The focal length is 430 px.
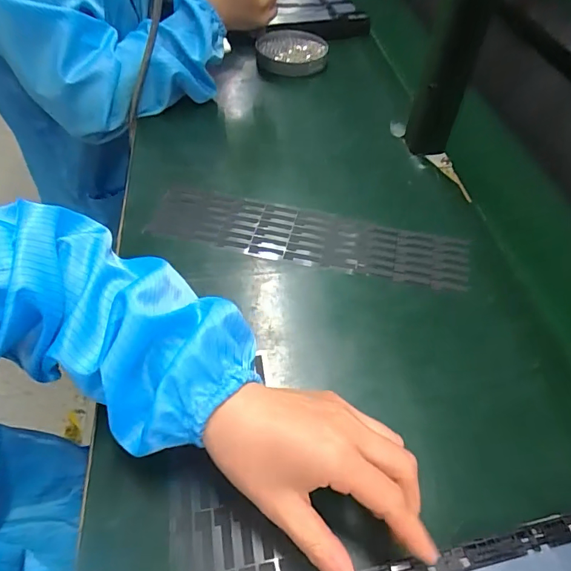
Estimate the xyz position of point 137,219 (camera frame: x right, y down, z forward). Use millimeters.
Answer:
(-159, -71, 465)

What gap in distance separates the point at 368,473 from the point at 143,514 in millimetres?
161

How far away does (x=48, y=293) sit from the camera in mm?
289

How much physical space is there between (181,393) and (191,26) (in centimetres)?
50.9

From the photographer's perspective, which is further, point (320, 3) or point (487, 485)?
point (320, 3)

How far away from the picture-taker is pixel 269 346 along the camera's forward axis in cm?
36.9

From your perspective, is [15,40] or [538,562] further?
[15,40]

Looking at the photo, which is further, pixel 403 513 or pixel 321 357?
pixel 321 357

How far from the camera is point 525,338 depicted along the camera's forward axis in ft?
1.236

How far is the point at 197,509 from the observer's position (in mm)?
290

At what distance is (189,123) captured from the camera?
0.590m

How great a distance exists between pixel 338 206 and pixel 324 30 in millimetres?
438

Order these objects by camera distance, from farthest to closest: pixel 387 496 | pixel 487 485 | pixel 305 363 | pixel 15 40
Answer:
pixel 15 40, pixel 305 363, pixel 487 485, pixel 387 496

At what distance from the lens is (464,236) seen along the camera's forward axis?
0.448m

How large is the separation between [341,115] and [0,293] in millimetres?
487

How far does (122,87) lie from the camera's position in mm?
557

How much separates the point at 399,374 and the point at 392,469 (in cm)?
12.2

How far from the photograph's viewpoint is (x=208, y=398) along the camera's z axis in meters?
0.256

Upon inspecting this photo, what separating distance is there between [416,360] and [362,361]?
0.047 m

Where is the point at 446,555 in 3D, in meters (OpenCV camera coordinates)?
(0.097, 0.162, 0.253)

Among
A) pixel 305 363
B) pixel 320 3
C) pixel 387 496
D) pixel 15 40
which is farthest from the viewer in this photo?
pixel 320 3

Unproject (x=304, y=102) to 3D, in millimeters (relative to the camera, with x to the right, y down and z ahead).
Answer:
(30, -273, 634)

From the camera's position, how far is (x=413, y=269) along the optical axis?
423 mm
